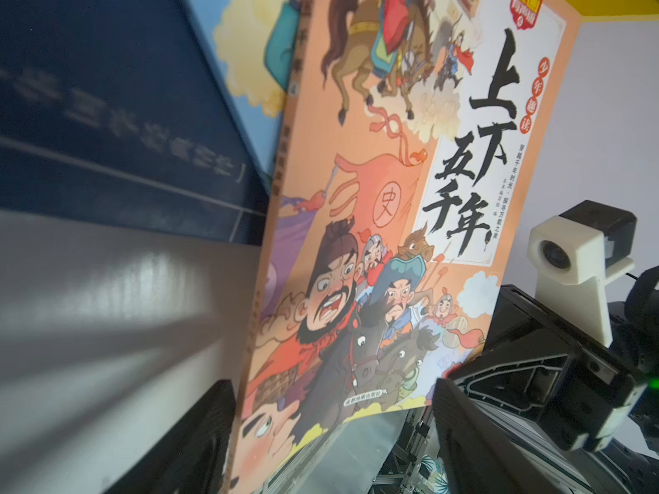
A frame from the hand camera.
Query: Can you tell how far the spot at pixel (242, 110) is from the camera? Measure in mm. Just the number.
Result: 59
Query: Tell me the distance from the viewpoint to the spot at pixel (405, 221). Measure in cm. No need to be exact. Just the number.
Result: 12
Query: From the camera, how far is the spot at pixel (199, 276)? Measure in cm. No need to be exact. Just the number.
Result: 9
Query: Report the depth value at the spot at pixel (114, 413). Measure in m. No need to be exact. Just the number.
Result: 0.09
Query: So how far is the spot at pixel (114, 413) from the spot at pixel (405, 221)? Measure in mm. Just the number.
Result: 119
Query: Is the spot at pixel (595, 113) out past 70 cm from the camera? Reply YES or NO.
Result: NO
